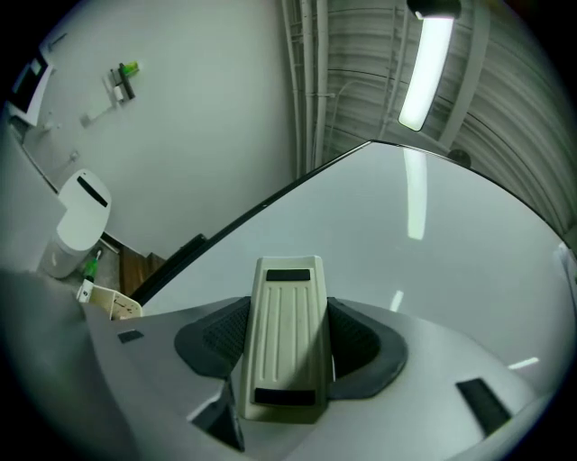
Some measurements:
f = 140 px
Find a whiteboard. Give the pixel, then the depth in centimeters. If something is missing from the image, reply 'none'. (x=415, y=243), 12.2 cm
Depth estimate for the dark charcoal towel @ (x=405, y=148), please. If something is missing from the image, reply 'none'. none
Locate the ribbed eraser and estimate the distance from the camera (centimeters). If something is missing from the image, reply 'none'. (x=286, y=338), 6.9 cm
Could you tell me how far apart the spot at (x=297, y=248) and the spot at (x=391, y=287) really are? 10.6 cm
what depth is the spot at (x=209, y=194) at 149.1 cm
